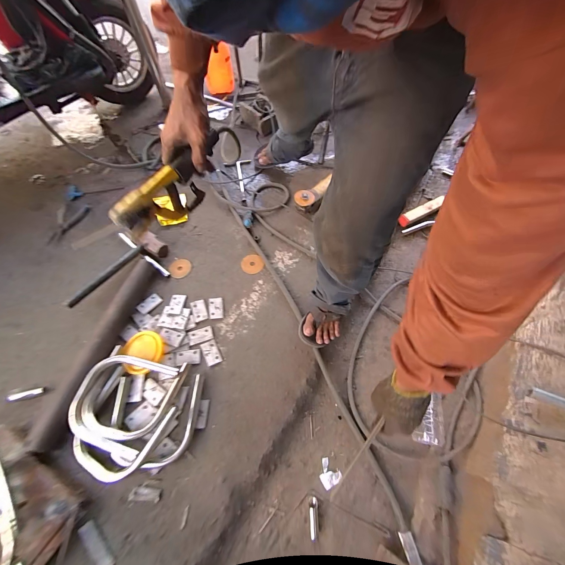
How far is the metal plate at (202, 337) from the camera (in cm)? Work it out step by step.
Edges: (187, 340), (213, 332)
Physical span ≈ 7.8 cm
Apparent span = √((213 − 187)² + (340 − 332)²) = 27 px
Focal length ≈ 270 px
Distance = focal length × physical span ÷ apparent span = 270 × 7.8 ÷ 27 = 78.0 cm
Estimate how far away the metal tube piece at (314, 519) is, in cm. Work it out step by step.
Edges: (313, 496), (314, 542)
Physical span ≈ 10.8 cm
Apparent span = √((314 − 313)² + (542 − 496)²) = 46 px
Distance = focal length × physical span ÷ apparent span = 270 × 10.8 ÷ 46 = 63.4 cm
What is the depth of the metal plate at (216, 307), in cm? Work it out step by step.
Edges: (215, 297), (215, 319)
Physical span ≈ 6.7 cm
Apparent span = 319 − 297 = 22 px
Distance = focal length × physical span ÷ apparent span = 270 × 6.7 ÷ 22 = 82.2 cm
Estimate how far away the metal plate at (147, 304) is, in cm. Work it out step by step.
Edges: (139, 313), (159, 295)
Physical span ≈ 8.1 cm
Apparent span = √((159 − 139)² + (313 − 295)²) = 27 px
Distance = focal length × physical span ÷ apparent span = 270 × 8.1 ÷ 27 = 81.0 cm
